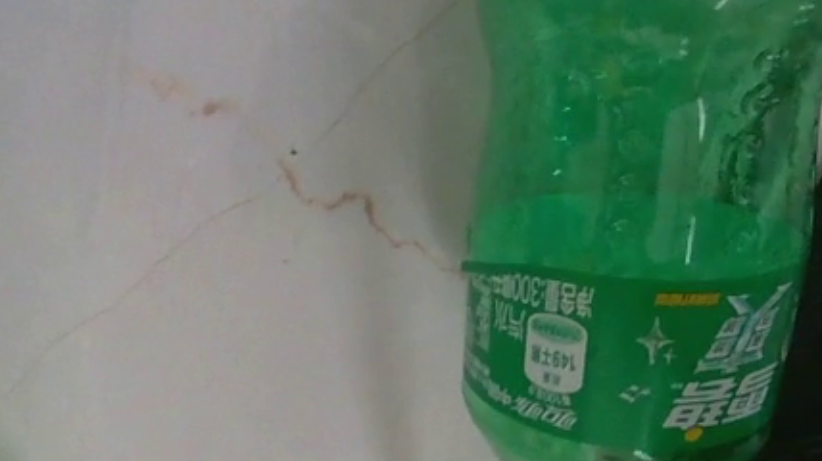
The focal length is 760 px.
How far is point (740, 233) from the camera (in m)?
0.116
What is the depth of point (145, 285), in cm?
18.6
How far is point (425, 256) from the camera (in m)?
0.181
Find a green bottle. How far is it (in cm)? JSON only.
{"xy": [673, 16], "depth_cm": 11.5}
